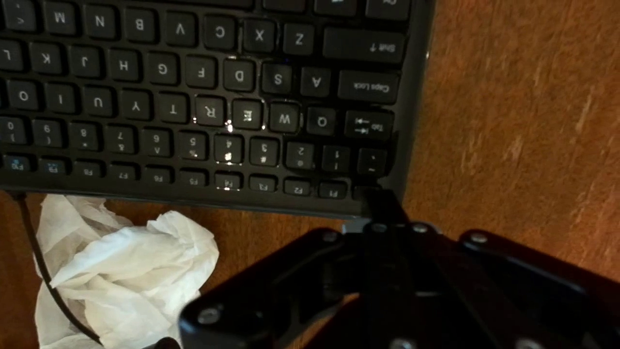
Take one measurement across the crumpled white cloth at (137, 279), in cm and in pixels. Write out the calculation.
True span ≈ 10.1 cm
Endpoints: (45, 263), (198, 290)
Span in pixels = √((198 - 45)² + (290 - 263)²) = 155 px
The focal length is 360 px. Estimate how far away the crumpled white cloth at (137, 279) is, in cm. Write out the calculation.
Distance from the camera = focal length × true span / span in pixels = 360 × 10.1 / 155 = 23.5 cm
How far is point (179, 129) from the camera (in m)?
0.185
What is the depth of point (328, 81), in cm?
17.3
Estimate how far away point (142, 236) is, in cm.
21.4
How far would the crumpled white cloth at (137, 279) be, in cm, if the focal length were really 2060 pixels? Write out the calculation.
Distance from the camera = focal length × true span / span in pixels = 2060 × 10.1 / 155 = 134.2 cm
